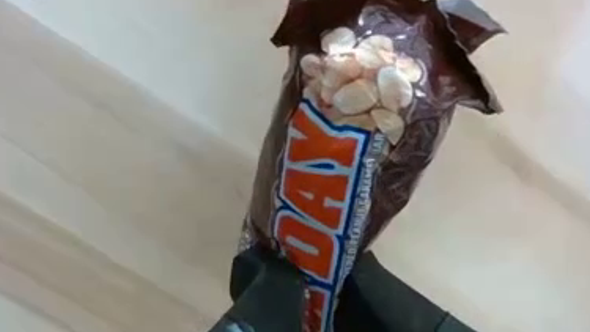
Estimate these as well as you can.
**Question:** Please verify whether the lens is less than 7.3 cm from point [184, 143].
**Answer:** No.

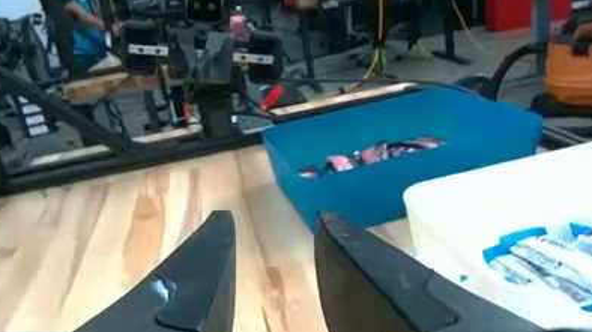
**Question:** Please verify whether the lens is less than 900 cm from point [505, 45].
**Answer:** Yes.

